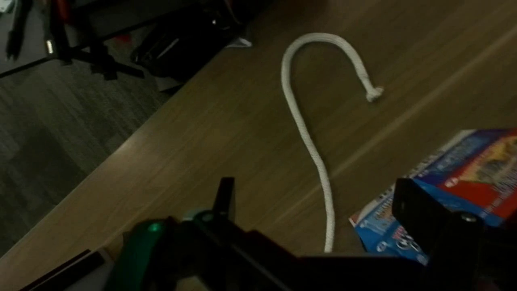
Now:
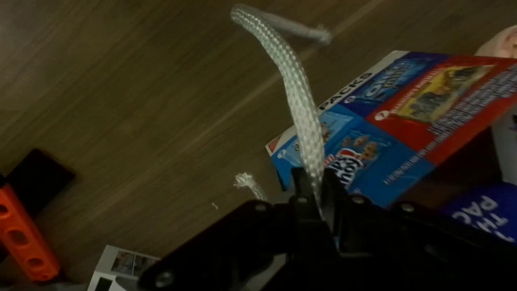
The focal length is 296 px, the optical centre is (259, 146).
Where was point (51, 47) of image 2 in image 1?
[190, 145]
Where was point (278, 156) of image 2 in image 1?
[361, 225]
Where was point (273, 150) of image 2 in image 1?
[356, 222]
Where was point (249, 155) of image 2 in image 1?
[333, 228]
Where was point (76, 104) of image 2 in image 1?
[201, 184]
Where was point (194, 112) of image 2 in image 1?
[285, 189]
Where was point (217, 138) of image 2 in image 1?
[304, 211]
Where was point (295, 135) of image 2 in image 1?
[374, 207]
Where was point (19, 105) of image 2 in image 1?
[164, 186]
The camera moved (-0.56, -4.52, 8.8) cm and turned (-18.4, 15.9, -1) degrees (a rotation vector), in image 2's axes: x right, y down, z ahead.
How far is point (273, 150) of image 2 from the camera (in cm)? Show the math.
Match in image 1: (356, 222)
Lens distortion: small
Without the rotation = (356, 222) rotated by (18.4, -15.9, 1) degrees = (268, 124)
Parallax in y = 124 - 150 = -26 px
Pixels from centre = 124 - 146 = -22 px
Depth = (focal length * move down - pixels from centre * move ahead) / parallax = (296 * (-4.52) - (-22) * 8.8) / (-26) = (-1337.92 - (-193.6)) / (-26) = -1144.32 / (-26) = 44.0 cm
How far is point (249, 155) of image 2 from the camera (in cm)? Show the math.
Match in image 1: (333, 228)
Lens distortion: small
Without the rotation = (333, 228) rotated by (18.4, -15.9, 1) degrees = (247, 130)
Parallax in y = 130 - 155 = -25 px
Pixels from centre = 130 - 146 = -16 px
Depth = (focal length * move down - pixels from centre * move ahead) / parallax = (296 * (-4.52) - (-16) * 8.8) / (-25) = (-1337.92 - (-140.8)) / (-25) = -1197.12 / (-25) = 47.9 cm
